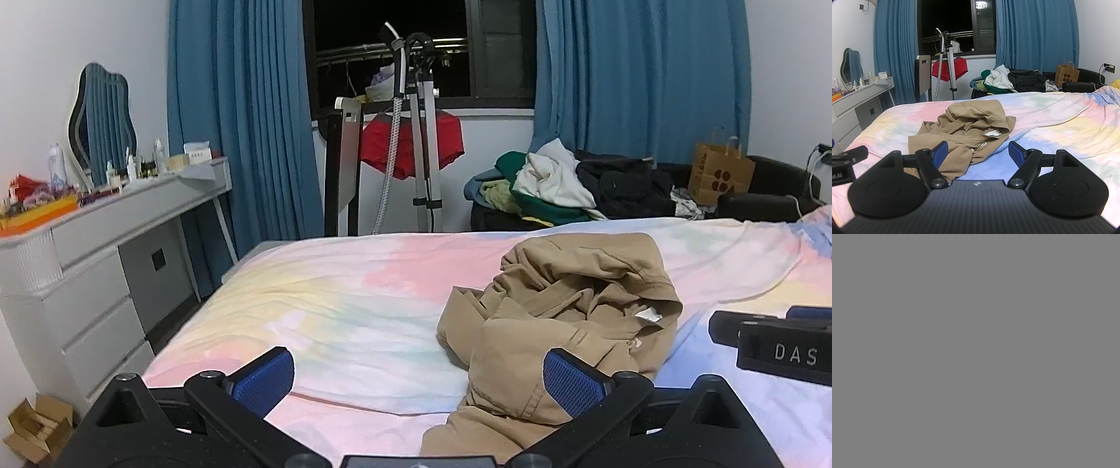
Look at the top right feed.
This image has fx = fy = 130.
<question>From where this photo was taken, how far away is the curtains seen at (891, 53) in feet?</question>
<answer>about 5.5 feet</answer>
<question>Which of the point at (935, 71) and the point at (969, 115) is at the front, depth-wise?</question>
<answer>the point at (969, 115)</answer>
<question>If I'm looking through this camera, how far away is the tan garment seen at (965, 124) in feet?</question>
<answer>about 1.3 feet</answer>
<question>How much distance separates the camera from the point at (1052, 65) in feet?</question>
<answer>about 5.0 feet</answer>
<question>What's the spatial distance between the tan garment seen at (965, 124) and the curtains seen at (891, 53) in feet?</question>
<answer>about 7.0 feet</answer>
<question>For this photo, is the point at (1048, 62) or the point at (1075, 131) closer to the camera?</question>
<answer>the point at (1075, 131)</answer>
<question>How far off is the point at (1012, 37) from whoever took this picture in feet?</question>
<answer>about 4.8 feet</answer>
